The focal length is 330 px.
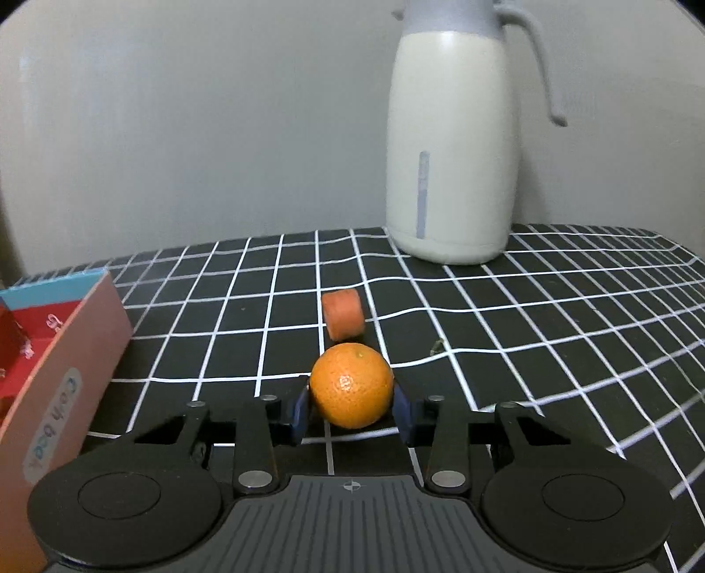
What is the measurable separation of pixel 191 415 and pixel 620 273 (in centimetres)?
40.1

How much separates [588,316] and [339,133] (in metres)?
0.314

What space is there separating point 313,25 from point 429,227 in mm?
265

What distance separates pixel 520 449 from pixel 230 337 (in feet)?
0.640

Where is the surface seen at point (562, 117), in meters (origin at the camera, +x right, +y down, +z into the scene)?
(0.167, -0.147, 0.189)

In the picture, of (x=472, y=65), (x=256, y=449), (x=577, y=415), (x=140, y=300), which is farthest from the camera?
(x=140, y=300)

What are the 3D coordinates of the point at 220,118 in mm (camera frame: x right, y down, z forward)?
(-152, -213, 314)

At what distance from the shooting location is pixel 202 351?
20.4 cm

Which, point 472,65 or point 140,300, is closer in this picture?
point 472,65

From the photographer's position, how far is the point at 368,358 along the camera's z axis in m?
0.129

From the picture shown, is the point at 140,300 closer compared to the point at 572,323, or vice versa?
the point at 572,323

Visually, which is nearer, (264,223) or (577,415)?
(577,415)

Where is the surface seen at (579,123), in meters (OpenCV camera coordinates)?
(0.317, -0.251, 0.325)

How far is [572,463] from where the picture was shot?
2.19 inches

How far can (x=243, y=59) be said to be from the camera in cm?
27.8

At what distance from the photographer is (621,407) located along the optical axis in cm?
14.3

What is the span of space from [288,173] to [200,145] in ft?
0.381

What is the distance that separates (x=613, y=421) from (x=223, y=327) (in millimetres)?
266

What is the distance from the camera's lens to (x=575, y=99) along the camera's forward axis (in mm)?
306

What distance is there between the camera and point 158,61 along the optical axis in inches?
10.25

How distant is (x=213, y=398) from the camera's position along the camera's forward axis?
17.1 centimetres

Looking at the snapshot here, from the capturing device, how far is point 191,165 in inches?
13.37

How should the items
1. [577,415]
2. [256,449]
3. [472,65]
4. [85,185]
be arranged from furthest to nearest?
[85,185]
[472,65]
[577,415]
[256,449]
